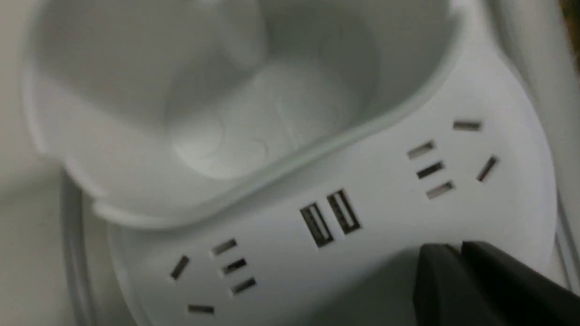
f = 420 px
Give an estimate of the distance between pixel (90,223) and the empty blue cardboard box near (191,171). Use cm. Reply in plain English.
I can't spot any empty blue cardboard box.

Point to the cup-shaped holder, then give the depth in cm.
(227,88), 13.5cm

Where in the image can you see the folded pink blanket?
I don't see a folded pink blanket.

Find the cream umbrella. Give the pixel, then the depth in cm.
The camera can't see the cream umbrella from here.

